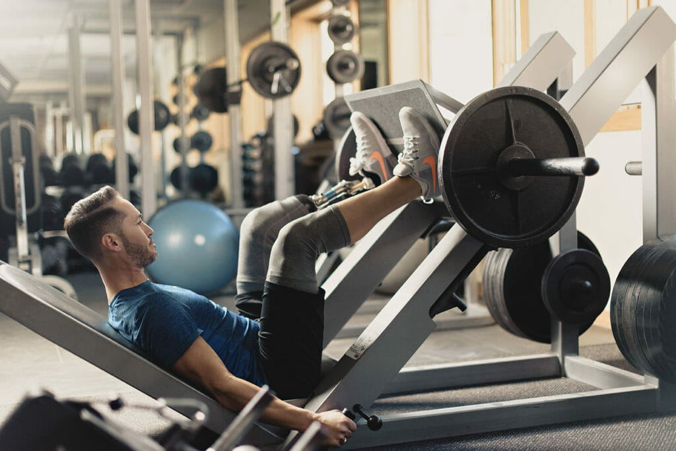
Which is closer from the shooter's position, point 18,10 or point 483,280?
point 483,280

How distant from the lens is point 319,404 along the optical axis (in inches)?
71.9

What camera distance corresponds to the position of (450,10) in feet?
13.9

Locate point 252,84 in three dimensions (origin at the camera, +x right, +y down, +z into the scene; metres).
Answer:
(-0.59, -0.98, 4.78)

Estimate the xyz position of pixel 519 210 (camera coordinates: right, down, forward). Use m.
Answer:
(0.50, -0.04, 1.91)

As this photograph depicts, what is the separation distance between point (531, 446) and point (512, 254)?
34.5 inches

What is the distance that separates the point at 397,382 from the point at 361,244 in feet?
1.75

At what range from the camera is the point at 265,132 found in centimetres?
686

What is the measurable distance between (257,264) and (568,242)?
47.2 inches

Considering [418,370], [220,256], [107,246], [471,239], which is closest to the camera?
[107,246]

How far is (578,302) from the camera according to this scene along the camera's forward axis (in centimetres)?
248

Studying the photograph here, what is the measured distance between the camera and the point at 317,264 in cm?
335

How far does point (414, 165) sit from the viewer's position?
1987 millimetres

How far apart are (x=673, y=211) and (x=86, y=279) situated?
4562 millimetres

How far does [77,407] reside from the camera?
0.98 meters

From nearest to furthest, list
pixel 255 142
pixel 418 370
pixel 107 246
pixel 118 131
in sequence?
1. pixel 107 246
2. pixel 418 370
3. pixel 118 131
4. pixel 255 142

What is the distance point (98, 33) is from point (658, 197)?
9.56 metres

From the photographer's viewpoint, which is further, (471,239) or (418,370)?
(418,370)

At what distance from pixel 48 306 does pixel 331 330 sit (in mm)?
963

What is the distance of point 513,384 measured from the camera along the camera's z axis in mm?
2574

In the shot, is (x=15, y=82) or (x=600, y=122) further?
(x=15, y=82)

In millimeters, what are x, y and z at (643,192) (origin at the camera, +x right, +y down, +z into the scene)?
(1030, -112, 2342)

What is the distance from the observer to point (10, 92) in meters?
4.95
